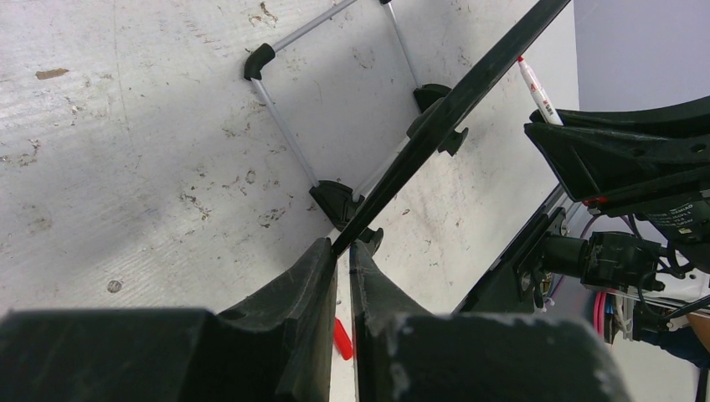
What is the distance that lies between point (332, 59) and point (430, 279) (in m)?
0.247

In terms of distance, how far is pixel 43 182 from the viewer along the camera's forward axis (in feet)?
0.555

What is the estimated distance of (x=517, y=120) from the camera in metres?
0.497

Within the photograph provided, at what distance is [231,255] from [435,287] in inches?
9.68

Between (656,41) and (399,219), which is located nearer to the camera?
(399,219)

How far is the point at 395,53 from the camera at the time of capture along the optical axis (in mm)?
322

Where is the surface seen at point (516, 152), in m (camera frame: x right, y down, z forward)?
(0.228, -0.075, 0.505)

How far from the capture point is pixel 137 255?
0.654 feet

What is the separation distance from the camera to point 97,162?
0.599ft

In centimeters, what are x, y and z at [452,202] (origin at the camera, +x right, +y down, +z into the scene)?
(11.2, -0.4, 40.8)

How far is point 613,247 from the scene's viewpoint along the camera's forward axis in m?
0.492

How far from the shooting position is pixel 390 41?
0.316 metres

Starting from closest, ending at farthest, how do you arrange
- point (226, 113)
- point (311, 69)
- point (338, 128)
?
1. point (226, 113)
2. point (311, 69)
3. point (338, 128)

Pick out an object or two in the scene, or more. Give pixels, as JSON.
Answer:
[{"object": "wire stand", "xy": [285, 126]}]

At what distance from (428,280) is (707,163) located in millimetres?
243

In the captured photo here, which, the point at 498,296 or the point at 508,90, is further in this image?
the point at 498,296

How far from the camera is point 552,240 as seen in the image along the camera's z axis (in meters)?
0.565

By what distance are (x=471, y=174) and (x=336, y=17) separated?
0.243 m
